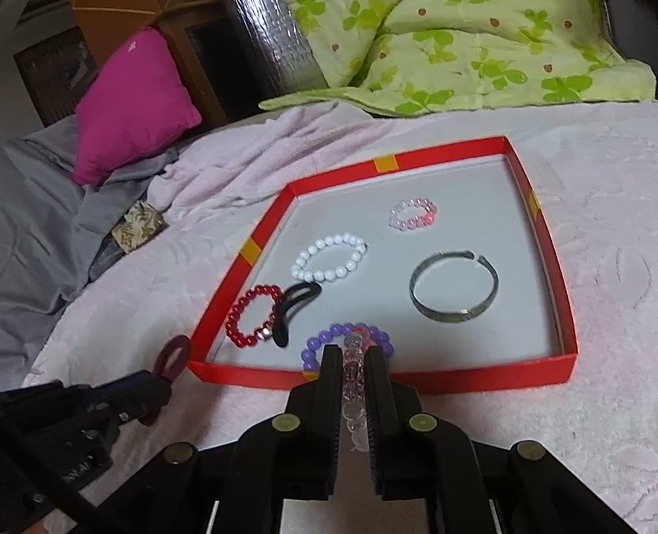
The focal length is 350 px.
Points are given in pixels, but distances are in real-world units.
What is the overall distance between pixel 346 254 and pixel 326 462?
9.69 inches

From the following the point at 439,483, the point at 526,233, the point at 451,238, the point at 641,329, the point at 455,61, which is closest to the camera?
the point at 439,483

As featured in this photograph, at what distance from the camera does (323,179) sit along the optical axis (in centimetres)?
41.0

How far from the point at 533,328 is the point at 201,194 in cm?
57.5

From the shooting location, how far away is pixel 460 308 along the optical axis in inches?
8.52

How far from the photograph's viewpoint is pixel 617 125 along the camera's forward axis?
32.0cm

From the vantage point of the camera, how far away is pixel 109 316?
433mm

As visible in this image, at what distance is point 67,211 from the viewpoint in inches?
25.65

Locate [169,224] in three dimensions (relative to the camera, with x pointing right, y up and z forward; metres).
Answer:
(-0.329, 0.087, 0.666)

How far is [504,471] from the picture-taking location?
61mm

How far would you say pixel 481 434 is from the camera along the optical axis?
0.155 m

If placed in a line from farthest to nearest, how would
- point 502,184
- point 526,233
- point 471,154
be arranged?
1. point 471,154
2. point 502,184
3. point 526,233

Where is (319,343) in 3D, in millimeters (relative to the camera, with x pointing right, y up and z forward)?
(-7, -53, 238)

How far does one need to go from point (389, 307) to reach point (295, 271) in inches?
3.89

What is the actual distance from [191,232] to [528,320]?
1.674 feet

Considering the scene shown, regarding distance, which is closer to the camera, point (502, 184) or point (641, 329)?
point (641, 329)

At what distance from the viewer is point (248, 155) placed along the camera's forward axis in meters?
0.545

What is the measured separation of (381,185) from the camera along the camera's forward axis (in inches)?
14.84

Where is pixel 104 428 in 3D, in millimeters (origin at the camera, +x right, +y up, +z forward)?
(-111, -79, 132)

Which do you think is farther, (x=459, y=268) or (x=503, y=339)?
(x=459, y=268)

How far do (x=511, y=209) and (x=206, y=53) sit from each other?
37.01 inches

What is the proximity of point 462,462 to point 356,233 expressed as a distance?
0.275 metres

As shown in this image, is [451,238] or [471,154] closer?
[451,238]
